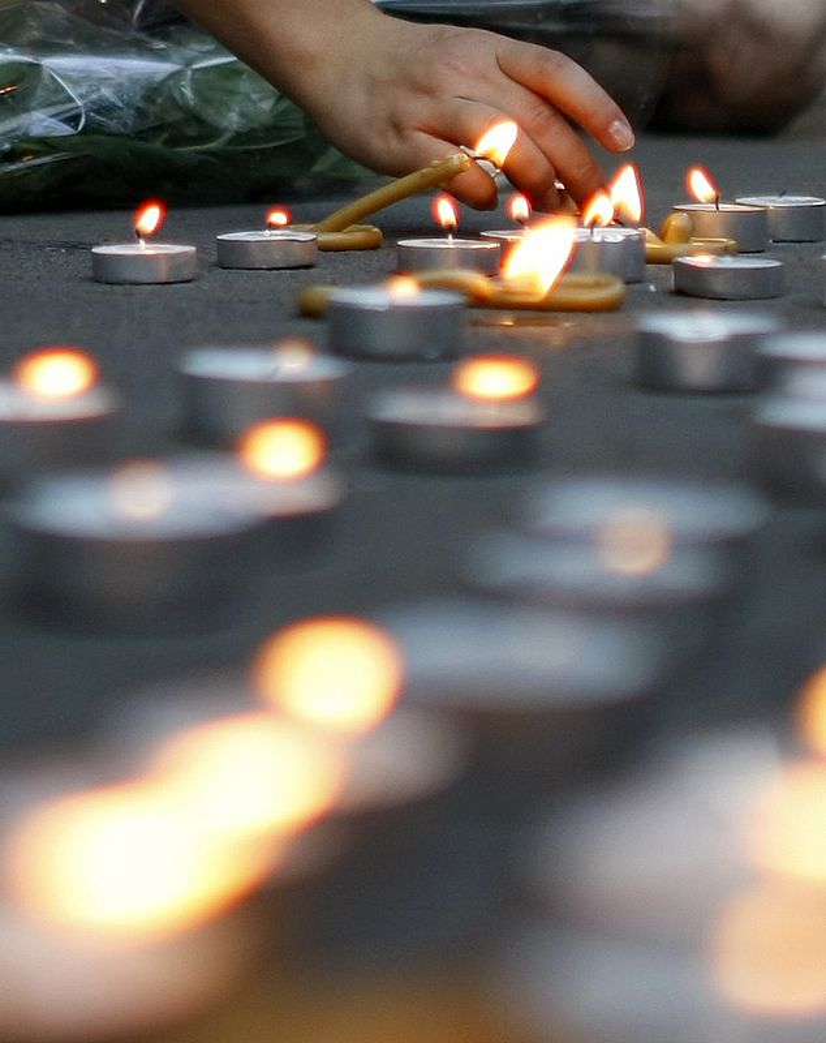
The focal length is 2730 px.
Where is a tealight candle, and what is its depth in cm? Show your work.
Location: (526, 683)
Edge pixels: (381, 621), (639, 722)
Apparent size = √((639 − 381)² + (722 − 621)²) = 277 px
Actual size ≈ 3.7 cm
Depth = focal length × actual size / apparent size = 2730 × 3.7 / 277 = 36.5 cm
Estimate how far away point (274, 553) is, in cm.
41.7
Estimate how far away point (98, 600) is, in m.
0.39
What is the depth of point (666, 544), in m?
0.40
